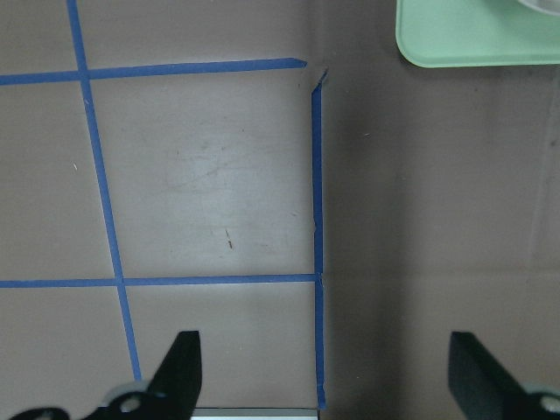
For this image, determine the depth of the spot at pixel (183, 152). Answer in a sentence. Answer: From the lens, the spot at pixel (183, 152) is about 44.1 cm away.
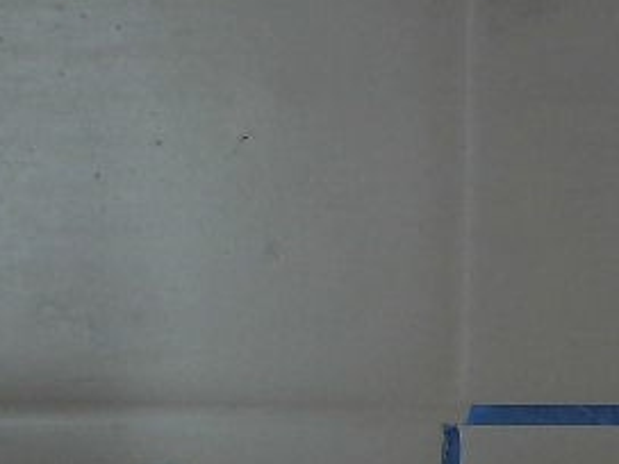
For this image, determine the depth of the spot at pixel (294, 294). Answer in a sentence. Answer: From the lens, the spot at pixel (294, 294) is about 48.2 cm away.
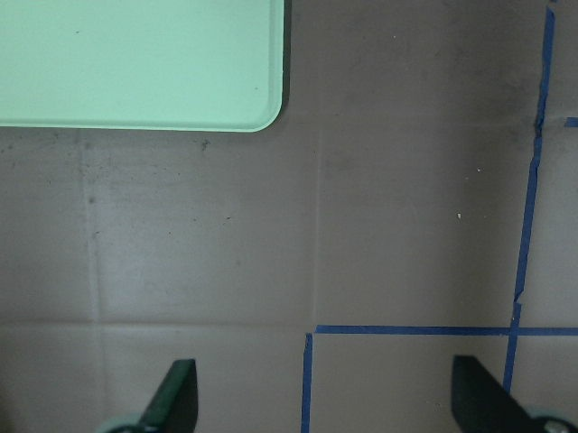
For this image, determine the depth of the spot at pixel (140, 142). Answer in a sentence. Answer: From the lens, the spot at pixel (140, 142) is about 44.6 cm away.
